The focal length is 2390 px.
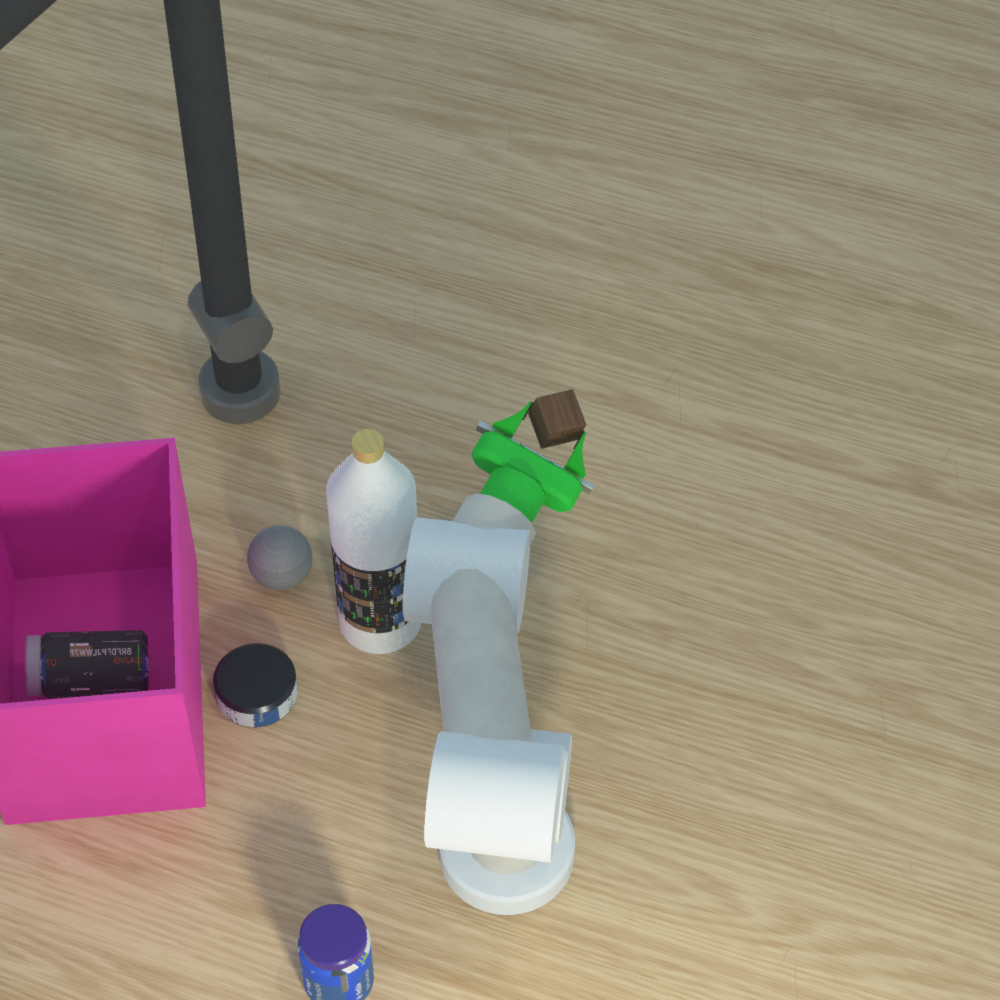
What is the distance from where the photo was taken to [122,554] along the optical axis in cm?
253.8

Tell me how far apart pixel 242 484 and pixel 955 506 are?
30.82 inches

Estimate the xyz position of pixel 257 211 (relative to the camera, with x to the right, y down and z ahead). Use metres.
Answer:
(-0.291, -0.346, 2.869)

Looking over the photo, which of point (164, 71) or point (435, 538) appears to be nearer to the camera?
point (435, 538)

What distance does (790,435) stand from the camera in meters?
2.673

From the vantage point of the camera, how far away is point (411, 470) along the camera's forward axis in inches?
104.09

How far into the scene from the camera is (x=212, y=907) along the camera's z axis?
2.334 metres

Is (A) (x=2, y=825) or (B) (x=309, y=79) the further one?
(B) (x=309, y=79)

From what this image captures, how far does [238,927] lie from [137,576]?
43.0cm

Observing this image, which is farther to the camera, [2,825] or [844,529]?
[844,529]

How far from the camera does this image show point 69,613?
2.530 m

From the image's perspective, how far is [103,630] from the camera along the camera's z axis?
2.518 m

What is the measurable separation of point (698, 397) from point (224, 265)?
57.0 centimetres

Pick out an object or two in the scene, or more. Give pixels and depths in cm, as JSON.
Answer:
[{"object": "can", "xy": [255, 685], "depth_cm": 244.1}, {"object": "cube", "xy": [557, 418], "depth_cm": 237.2}]

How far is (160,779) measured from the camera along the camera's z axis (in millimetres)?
2345

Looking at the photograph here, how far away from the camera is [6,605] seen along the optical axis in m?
2.477

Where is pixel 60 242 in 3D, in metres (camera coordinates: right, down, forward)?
(-0.522, -0.306, 2.840)

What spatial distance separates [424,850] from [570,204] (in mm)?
881
